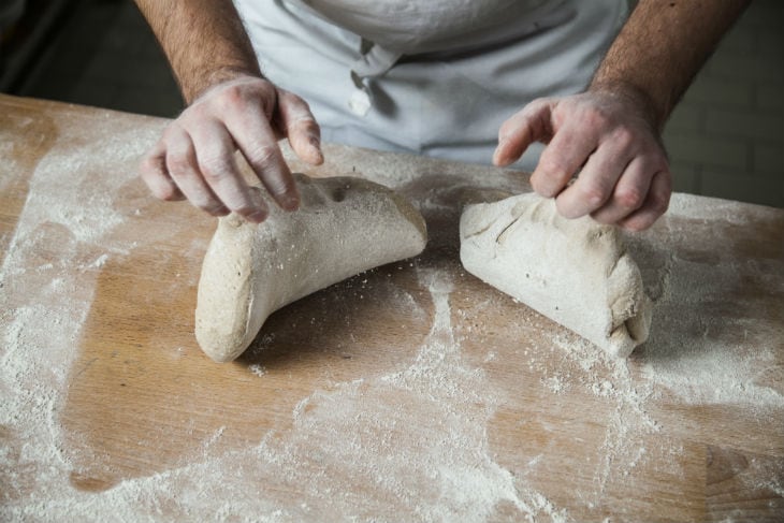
Find the distance between the bread dough @ (296, 256) and the camera. Answer in cm. Tell me briefly.
Answer: About 97.4 cm from the camera.
Distance of the spot at pixel (219, 129) relative to the bread dough @ (296, 256) in cm? Tell me briefly.
Answer: Just about 13.4 cm.
need distance the spot at pixel (235, 401) to the spot at pixel (782, 310)
Answer in cm. Tell me briefly.
Answer: Around 48.6 cm, point to point.
i need the depth for the spot at pixel (235, 401)
Answer in cm. Tell me briefly.
Answer: Maybe 95.7 cm.
distance camera the spot at pixel (219, 129)
Answer in cm. Tell me briefly.
Answer: Maybe 89.9 cm.
